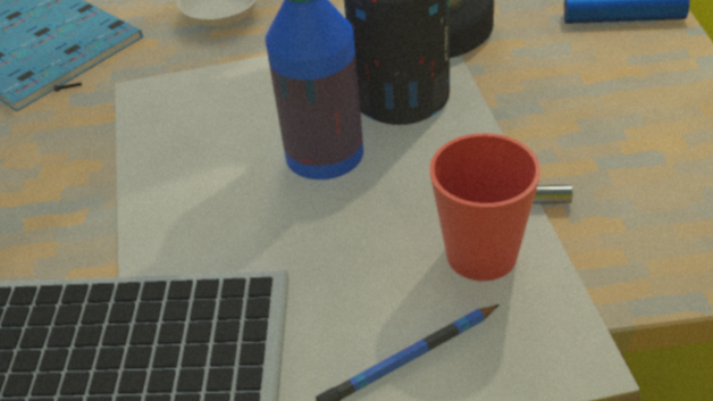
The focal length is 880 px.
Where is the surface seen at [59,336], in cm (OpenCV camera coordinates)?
(-20.1, 9.2, 59.4)

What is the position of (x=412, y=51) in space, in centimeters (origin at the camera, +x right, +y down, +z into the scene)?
(4.4, -11.7, 69.8)

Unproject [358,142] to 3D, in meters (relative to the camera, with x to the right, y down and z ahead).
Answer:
(0.001, -0.047, 0.710)

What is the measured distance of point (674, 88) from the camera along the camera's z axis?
2.517 ft

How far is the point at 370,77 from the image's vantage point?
72.3 cm

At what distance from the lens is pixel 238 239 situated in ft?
2.206

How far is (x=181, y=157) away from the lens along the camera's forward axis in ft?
2.451

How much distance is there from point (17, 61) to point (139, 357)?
0.414m

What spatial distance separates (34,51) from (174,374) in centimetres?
44.7

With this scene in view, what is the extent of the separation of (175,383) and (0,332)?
0.446ft

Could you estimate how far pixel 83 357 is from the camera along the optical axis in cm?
58.1

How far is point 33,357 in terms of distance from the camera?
584 mm

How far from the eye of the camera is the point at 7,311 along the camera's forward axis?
61.4 centimetres

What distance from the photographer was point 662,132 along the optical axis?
72.7 centimetres

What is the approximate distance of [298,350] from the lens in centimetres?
59.3
